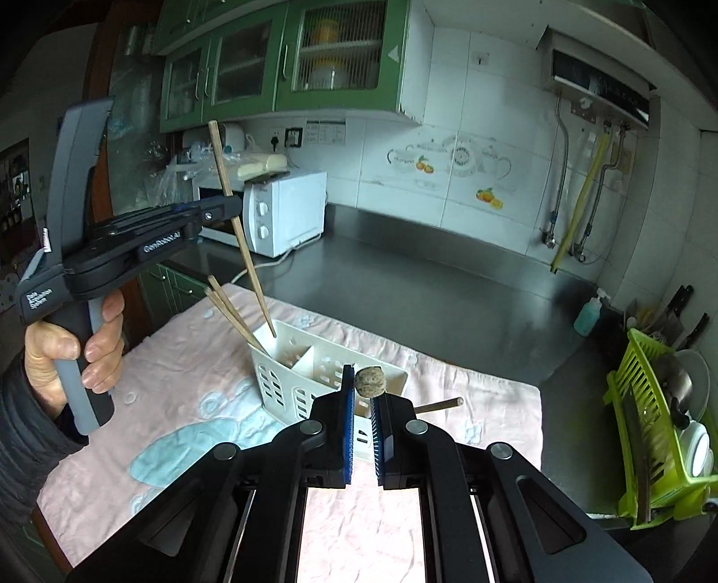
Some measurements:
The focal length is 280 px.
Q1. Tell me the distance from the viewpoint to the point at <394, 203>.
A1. 96.7 cm

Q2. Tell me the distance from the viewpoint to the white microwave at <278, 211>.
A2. 77.0 cm

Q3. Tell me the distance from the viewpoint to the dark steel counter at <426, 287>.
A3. 80.8 cm

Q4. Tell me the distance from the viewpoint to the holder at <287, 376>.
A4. 30.4 cm

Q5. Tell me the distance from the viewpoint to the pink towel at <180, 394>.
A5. 38.6 cm

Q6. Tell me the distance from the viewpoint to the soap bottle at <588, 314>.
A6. 65.9 cm

